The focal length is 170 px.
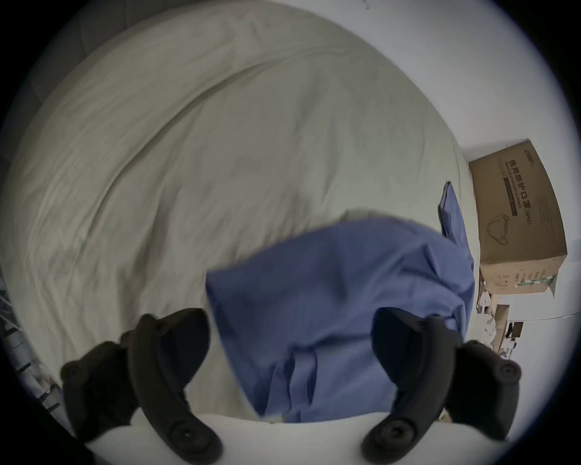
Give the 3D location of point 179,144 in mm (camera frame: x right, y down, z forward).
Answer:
(-87, -70, 105)

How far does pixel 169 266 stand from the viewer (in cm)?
9.5

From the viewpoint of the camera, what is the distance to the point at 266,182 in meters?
0.12

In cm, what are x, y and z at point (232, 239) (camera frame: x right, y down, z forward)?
(-3.9, 0.4, 11.2)

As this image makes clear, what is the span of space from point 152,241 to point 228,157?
3.24 inches

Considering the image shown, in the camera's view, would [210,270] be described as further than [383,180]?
No

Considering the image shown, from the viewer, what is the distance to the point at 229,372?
95mm

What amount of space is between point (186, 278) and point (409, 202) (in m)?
0.26

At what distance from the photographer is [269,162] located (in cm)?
12.8

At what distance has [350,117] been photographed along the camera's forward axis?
0.17 m

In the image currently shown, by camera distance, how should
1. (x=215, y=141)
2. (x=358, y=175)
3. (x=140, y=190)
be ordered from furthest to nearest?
(x=358, y=175)
(x=215, y=141)
(x=140, y=190)

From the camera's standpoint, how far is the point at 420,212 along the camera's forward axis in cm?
20.1

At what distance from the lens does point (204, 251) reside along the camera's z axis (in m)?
0.10

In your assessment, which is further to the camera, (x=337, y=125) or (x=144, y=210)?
(x=337, y=125)

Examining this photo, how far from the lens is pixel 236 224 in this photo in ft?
0.37

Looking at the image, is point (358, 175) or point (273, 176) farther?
point (358, 175)

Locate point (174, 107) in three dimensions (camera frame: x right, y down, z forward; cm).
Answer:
(-10.4, -11.3, 10.4)

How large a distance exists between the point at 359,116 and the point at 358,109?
0.01m

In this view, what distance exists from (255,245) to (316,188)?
6.9 centimetres

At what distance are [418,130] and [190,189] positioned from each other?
425mm

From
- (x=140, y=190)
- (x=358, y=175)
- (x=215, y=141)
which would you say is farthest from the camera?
(x=358, y=175)

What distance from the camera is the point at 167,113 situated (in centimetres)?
10.1

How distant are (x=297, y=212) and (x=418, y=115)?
0.45 m
